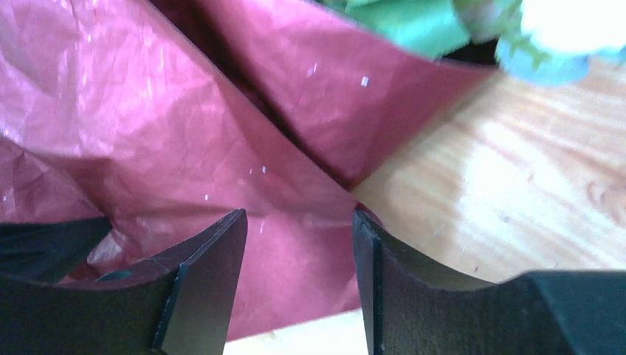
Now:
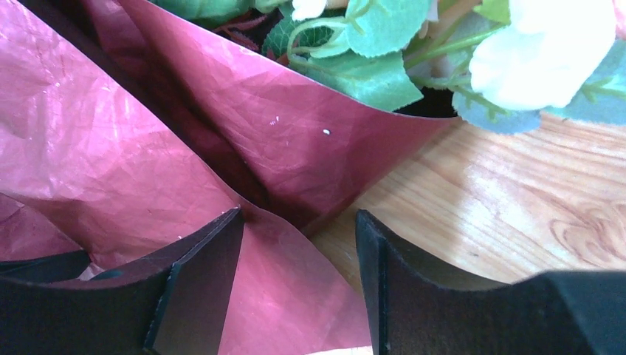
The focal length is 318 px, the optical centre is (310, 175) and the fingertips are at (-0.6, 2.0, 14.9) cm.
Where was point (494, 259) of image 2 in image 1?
[526, 224]
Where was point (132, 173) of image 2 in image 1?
[163, 129]
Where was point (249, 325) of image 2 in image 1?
[271, 286]
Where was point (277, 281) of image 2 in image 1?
[302, 244]
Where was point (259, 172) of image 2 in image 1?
[293, 126]
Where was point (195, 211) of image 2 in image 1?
[223, 169]
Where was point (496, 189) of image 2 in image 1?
[532, 151]
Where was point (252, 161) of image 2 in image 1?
[287, 114]
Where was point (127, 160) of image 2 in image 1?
[159, 115]
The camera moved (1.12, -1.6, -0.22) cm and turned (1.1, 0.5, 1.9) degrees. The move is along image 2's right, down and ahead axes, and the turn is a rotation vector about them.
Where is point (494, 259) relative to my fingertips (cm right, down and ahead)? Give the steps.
Same point in image 1: (526, 224)
Lens distortion: small
Without the rotation = (526, 224) rotated by (-1.1, -0.5, -1.9) degrees = (524, 223)
Shift in y = 223 - 259 = -36 px
Pixels from centre = 223 - 175 = 48 px
Depth = (focal length × move down - pixels from centre × move ahead) / shift = (318 × (-1.6) - 48 × (-0.22)) / (-36) = (-508.8 - (-10.56)) / (-36) = -498.24 / (-36) = 13.8 cm
Right of the camera = (x - centre x) × depth / focal length = (494 - 310) × 13.8 / 318 = 8.0 cm
Down from the camera = (y - centre y) × depth / focal length = (259 - 175) × 13.8 / 318 = 3.6 cm
From the fingertips = (right, down, depth) - fingertips = (8.0, 3.6, 13.8) - (-0.6, 2.0, 14.9) = (8.6, 1.6, -1.1) cm
Between the fingers? no
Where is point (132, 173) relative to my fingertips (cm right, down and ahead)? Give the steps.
Same point in image 1: (163, 129)
Lens distortion: small
Without the rotation = (163, 129) rotated by (-1.1, -0.5, -1.9) degrees = (159, 140)
Shift in y = 140 - 173 = -33 px
Pixels from centre = 140 - 175 = -35 px
Depth = (focal length × move down - pixels from centre × move ahead) / shift = (318 × (-1.6) - (-35) × (-0.22)) / (-33) = (-508.8 - 7.7) / (-33) = -516.5 / (-33) = 15.7 cm
Right of the camera = (x - centre x) × depth / focal length = (132 - 310) × 15.7 / 318 = -8.8 cm
Down from the camera = (y - centre y) × depth / focal length = (173 - 175) × 15.7 / 318 = -0.1 cm
From the fingertips = (right, down, depth) - fingertips = (-8.8, -0.1, 15.7) - (-0.6, 2.0, 14.9) = (-8.2, -2.1, 0.8) cm
Between the fingers? no
